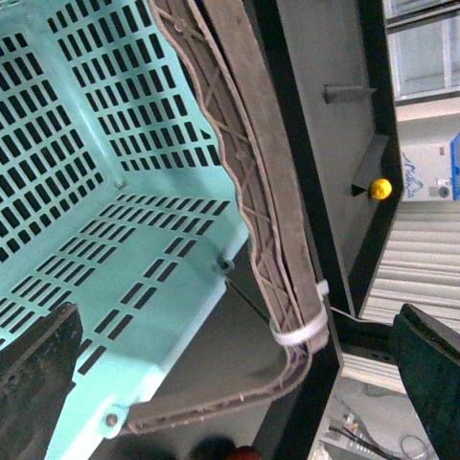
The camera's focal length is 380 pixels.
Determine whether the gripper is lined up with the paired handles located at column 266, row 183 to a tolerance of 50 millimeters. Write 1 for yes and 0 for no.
1
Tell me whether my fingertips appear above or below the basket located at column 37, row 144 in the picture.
below
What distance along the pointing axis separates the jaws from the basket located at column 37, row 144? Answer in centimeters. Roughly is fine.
29 centimeters
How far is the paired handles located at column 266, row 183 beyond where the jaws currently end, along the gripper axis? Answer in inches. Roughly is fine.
2 inches
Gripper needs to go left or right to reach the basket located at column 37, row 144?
left
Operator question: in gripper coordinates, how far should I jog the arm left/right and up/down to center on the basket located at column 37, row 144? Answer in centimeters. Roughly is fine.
17 centimeters left; 4 centimeters down
